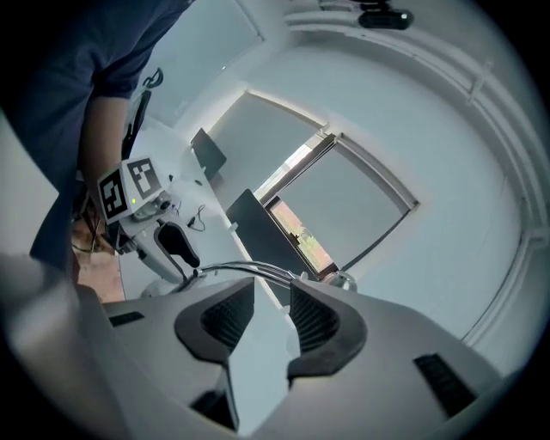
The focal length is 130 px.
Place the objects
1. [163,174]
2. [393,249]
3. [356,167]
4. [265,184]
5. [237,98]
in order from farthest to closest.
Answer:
1. [237,98]
2. [265,184]
3. [356,167]
4. [163,174]
5. [393,249]

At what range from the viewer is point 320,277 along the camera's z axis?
2.858 feet

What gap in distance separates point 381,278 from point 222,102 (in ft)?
7.581

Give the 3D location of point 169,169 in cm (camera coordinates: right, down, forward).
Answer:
(-67.4, -31.0, 68.3)

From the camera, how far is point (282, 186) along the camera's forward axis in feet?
3.288

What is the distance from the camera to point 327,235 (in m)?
0.833

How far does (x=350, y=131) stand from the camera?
0.730 meters

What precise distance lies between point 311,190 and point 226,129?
1.253 meters

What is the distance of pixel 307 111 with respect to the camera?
2.946 ft

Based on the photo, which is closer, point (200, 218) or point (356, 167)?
point (200, 218)

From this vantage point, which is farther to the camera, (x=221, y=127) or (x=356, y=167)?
(x=221, y=127)

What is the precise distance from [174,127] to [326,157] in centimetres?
182.3

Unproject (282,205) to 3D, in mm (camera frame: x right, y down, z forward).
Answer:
(72, -98, 1085)

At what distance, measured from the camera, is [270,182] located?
3.450ft

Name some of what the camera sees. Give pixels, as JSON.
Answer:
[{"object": "rods", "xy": [249, 270]}]

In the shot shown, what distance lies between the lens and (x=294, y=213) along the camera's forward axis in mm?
939

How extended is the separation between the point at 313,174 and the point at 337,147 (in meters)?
0.290

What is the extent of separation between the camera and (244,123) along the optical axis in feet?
3.950
